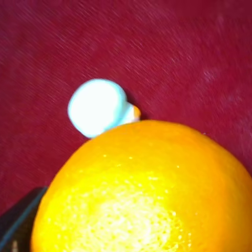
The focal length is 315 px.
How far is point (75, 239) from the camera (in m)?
0.074
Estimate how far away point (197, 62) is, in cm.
24.0
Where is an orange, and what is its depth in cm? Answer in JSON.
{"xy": [152, 189], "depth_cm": 7.6}
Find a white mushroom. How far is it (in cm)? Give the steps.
Pixel: (97, 107)
Edge pixels: (68, 117), (126, 95)
Apparent size = sqrt((126 - 68)^2 + (117 - 95)^2) = 62 px
Actual size ≈ 4.8 cm
Depth = focal length * actual size / apparent size = 315 * 4.8 / 62 = 24.4 cm
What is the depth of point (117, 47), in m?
0.246
